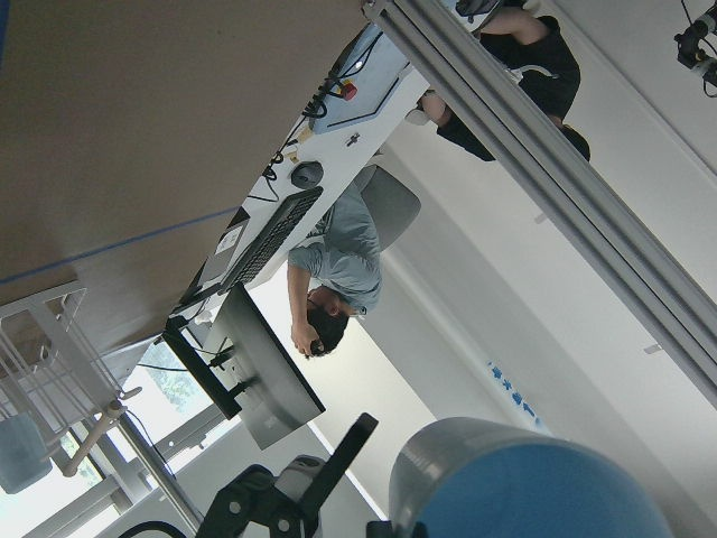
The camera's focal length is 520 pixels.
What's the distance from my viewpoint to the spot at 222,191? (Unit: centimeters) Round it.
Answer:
74 cm.
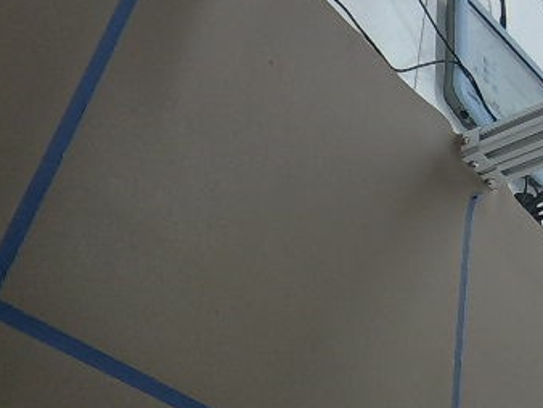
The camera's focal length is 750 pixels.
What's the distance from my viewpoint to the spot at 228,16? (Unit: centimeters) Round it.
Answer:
58 cm.
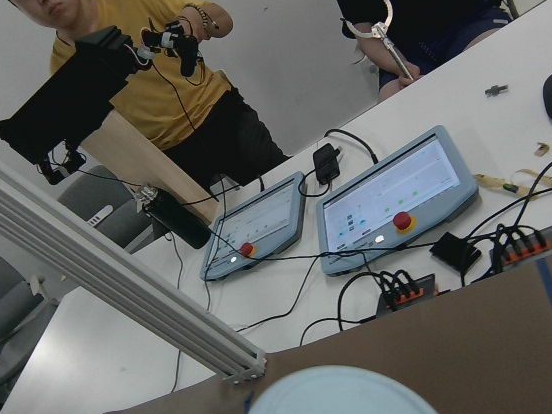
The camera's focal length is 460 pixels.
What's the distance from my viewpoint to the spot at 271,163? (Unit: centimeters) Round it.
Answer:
152 cm.
